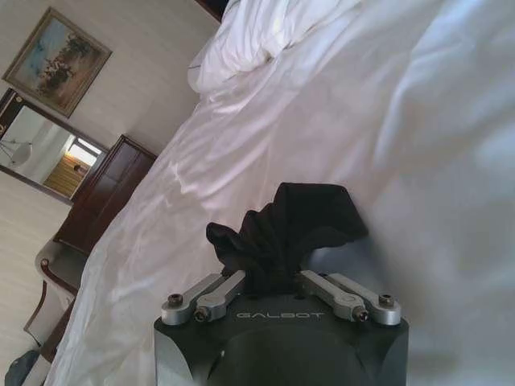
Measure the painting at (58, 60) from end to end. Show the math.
Physical size ≈ 77.5 cm
Edge pixels: (35, 97), (80, 29)
Size in pixels = sqrt((80 - 35)^2 + (97 - 29)^2) = 82 px
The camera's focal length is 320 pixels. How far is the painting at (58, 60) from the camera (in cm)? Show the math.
Depth = focal length * physical size / size in pixels = 320 * 77.5 / 82 = 302.4 cm
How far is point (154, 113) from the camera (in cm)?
335.3
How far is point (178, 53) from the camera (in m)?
3.302
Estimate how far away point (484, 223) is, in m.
0.153
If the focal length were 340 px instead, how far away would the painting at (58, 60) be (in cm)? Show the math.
Depth = focal length * physical size / size in pixels = 340 * 77.5 / 82 = 321.3 cm
